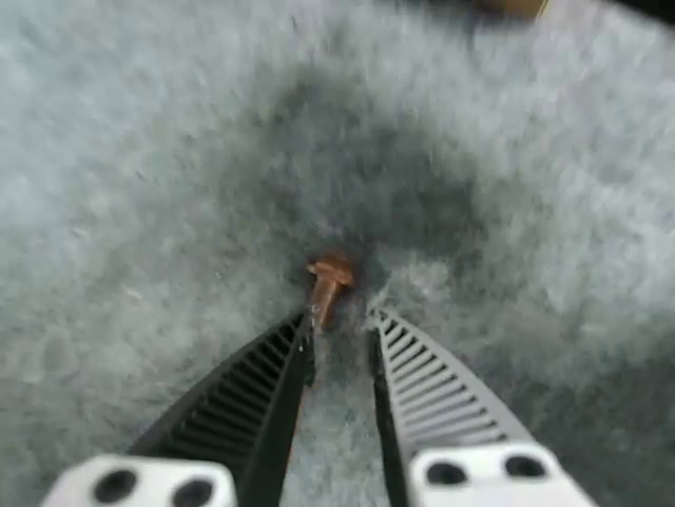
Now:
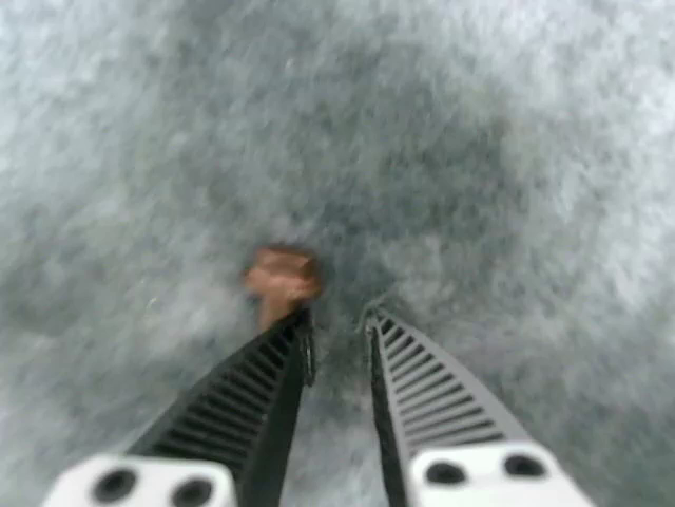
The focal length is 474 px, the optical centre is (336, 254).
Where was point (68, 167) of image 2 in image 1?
[177, 193]
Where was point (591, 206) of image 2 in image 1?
[512, 243]
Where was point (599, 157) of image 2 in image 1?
[517, 214]
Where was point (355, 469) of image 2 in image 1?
[343, 423]
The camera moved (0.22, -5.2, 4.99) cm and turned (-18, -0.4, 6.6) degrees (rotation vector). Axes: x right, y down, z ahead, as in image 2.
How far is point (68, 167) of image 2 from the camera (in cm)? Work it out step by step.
In image 1: (177, 193)
Lens distortion: small
With the camera's turn undone = (177, 193) rotated by (18, 0.4, -6.6) degrees = (151, 52)
Parallax in y = 52 - 167 = -115 px
Pixels from centre = 52 - 254 = -202 px
Depth = (focal length × move down - pixels from centre × move ahead) / parallax = (474 × (-5.2) - (-202) × 4.99) / (-115) = (-2464.8 - (-1007.98)) / (-115) = -1456.82 / (-115) = 12.7 cm
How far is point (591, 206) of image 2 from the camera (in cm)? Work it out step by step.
In image 1: (512, 243)
Lens distortion: small
With the camera's turn undone = (512, 243) rotated by (18, 0.4, -6.6) degrees = (516, 65)
Parallax in y = 65 - 206 = -141 px
Pixels from centre = 65 - 254 = -189 px
Depth = (focal length × move down - pixels from centre × move ahead) / parallax = (474 × (-5.2) - (-189) × 4.99) / (-141) = (-2464.8 - (-943.11)) / (-141) = -1521.69 / (-141) = 10.8 cm
